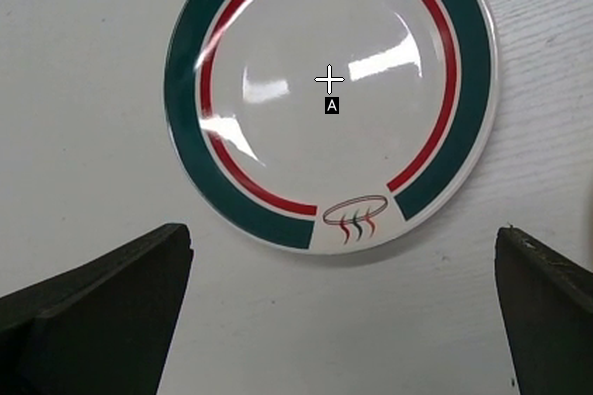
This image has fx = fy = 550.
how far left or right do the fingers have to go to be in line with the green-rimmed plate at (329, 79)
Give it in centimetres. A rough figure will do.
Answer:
1 centimetre left
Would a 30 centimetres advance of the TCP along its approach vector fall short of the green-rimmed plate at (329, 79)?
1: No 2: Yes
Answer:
1: No
